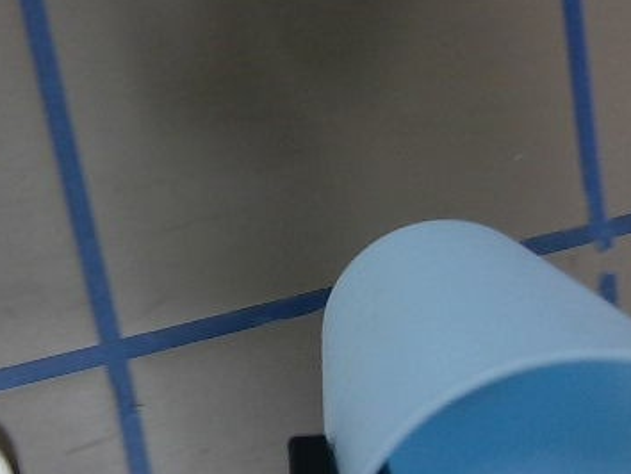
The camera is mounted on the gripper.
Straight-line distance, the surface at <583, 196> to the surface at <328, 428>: 29.8 cm.
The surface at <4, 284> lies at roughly 35.8 cm from the camera.
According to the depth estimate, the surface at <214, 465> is 40.0 cm from the camera.
